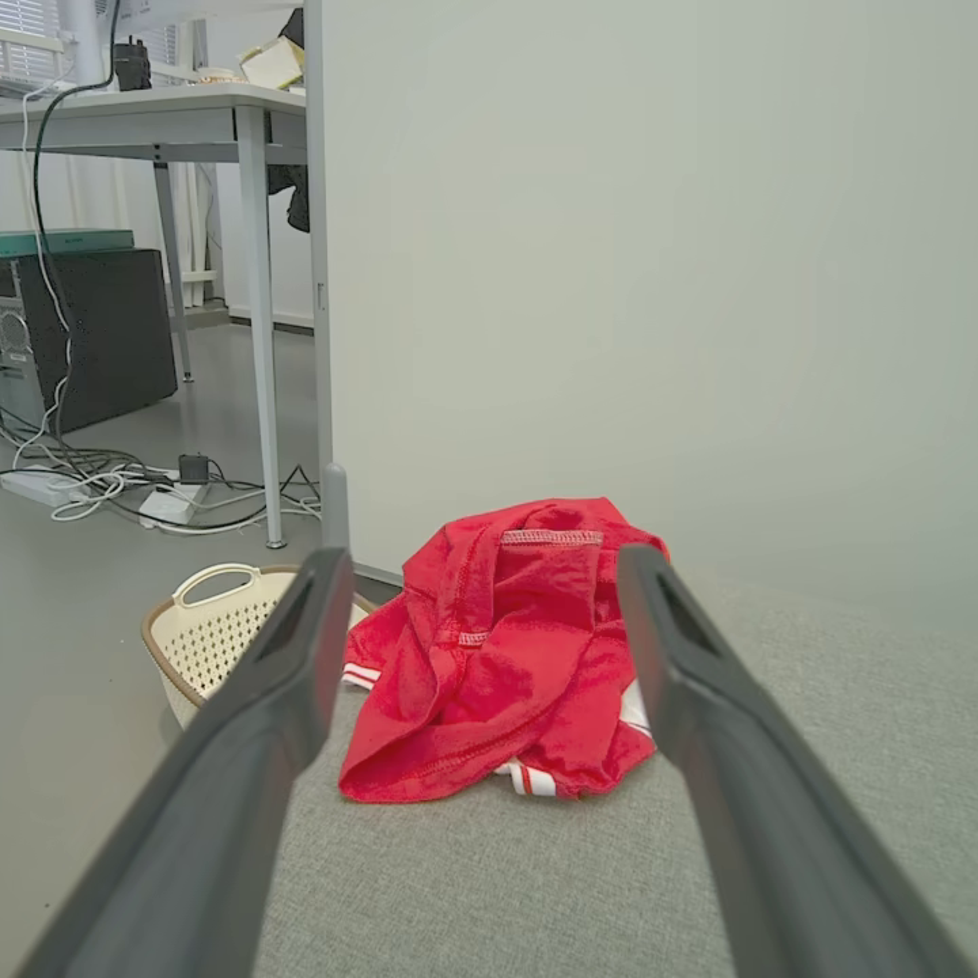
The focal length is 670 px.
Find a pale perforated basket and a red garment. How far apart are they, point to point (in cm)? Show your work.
Pale perforated basket: pixel (201, 633), depth ≈ 79.4 cm
Red garment: pixel (491, 660), depth ≈ 32.3 cm
Gap across the image ≈ 36.1 cm
Depth gap = 79.4 − 32.3 = 47.1 cm
Straight-line distance = √(gap across the image² + depth gap²) = √(36.1² + 47.1²) = 59.3 cm
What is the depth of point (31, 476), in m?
1.471
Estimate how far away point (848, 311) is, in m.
0.688
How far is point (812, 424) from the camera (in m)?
0.738
